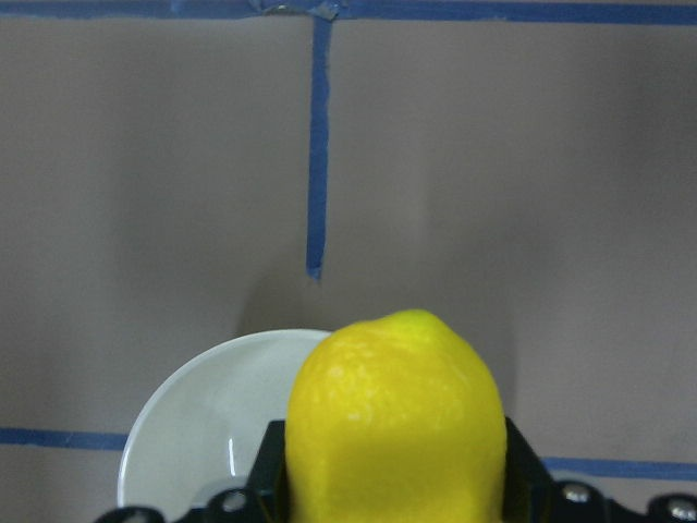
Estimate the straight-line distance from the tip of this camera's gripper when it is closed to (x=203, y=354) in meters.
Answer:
0.09

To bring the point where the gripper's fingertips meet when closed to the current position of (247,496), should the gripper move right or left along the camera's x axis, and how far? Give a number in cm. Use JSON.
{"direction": "left", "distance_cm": 3.5}

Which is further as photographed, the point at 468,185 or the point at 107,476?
the point at 107,476

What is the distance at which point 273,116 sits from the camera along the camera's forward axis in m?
0.27

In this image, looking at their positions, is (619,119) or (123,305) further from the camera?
(123,305)

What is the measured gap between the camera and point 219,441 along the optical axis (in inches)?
10.59

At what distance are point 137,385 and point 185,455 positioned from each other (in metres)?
0.06

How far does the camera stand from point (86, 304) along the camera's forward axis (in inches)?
11.14

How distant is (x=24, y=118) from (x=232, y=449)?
0.21 metres

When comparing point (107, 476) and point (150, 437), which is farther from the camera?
point (107, 476)

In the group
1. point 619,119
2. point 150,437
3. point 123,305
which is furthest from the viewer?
point 123,305

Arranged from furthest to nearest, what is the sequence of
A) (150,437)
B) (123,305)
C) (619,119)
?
1. (123,305)
2. (619,119)
3. (150,437)

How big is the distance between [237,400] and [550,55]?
242 mm

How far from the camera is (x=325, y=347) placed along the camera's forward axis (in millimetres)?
151

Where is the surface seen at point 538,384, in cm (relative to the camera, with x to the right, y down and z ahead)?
(10.1, 6.6, 27.4)

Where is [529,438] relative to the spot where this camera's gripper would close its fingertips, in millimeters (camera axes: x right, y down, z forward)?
(86, 39, 116)

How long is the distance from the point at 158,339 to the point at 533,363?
0.21 meters

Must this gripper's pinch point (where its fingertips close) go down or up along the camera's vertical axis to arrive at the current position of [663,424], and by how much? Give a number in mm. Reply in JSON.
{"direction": "down", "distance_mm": 30}

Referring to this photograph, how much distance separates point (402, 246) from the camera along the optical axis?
271 millimetres

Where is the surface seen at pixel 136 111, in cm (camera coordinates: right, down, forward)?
(-11.5, -8.1, 27.2)

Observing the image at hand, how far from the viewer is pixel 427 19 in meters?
0.26

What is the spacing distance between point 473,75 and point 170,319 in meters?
0.21

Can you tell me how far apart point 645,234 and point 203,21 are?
25.8 cm

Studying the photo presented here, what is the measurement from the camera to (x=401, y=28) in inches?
10.31

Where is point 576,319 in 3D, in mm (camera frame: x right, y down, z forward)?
(120, 31, 270)

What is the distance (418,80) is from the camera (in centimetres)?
26.3

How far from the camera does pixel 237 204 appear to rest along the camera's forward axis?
0.27 metres
